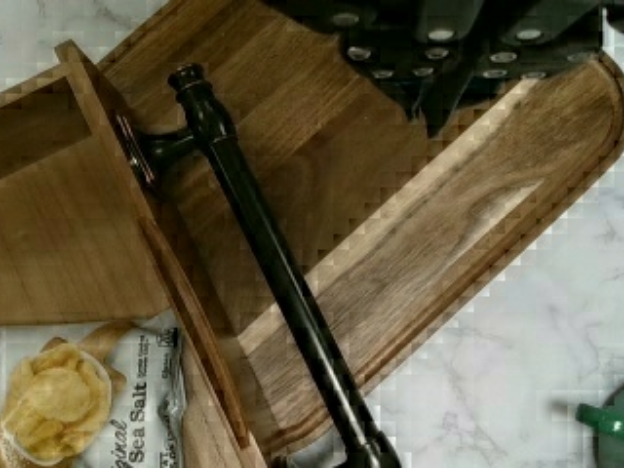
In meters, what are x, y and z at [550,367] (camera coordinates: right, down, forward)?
(0.170, 0.095, 0.433)

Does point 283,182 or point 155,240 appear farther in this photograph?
point 283,182

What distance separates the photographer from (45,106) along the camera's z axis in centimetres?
36.8

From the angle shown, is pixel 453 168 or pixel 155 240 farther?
pixel 453 168

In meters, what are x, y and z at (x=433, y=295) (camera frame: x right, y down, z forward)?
(0.086, 0.044, 0.429)

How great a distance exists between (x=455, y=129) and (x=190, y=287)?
0.746 feet

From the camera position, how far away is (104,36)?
461 millimetres

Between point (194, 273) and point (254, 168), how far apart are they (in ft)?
0.344

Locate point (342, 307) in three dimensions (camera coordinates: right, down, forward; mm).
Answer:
(21, 52, 429)

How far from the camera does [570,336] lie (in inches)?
17.13

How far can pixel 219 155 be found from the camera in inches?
14.69

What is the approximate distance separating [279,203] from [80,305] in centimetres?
15.6

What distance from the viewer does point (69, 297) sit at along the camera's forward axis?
418 millimetres

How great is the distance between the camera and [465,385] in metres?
0.433

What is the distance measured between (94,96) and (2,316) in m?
0.186

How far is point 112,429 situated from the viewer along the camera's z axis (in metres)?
0.358

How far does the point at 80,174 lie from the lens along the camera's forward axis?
0.431m

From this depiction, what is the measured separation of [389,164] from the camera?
17.37 inches

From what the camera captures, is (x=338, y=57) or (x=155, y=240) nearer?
(x=155, y=240)

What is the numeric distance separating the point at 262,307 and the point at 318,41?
0.202 m

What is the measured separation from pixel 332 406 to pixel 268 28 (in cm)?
27.9
